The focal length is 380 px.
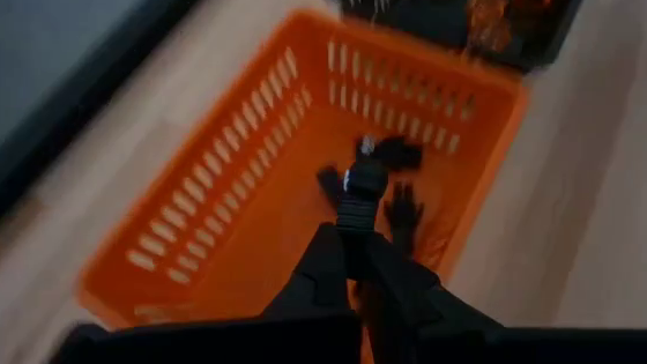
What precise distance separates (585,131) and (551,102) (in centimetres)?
2.3

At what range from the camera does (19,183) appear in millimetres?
221

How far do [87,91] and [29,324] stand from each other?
0.438 ft

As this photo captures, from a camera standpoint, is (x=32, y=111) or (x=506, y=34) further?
(x=32, y=111)

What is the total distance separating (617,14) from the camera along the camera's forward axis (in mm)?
220

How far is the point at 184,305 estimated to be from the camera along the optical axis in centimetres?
16.7

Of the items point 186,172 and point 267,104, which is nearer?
point 186,172

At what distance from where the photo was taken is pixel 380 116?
0.659ft

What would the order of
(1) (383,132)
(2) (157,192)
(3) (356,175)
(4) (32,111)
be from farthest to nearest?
(4) (32,111), (1) (383,132), (2) (157,192), (3) (356,175)

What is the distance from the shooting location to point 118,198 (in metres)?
0.22

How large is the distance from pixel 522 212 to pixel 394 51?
0.326ft

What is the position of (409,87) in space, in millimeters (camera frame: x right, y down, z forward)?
(41, -45, 175)

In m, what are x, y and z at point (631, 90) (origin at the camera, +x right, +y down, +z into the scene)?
(0.169, -0.050, 0.197)

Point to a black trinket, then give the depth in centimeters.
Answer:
[364,186], 11.0 centimeters

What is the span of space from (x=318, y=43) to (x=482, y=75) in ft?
0.26

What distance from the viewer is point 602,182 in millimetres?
178

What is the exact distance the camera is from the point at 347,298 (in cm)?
6.8

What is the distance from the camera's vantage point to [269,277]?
182 millimetres
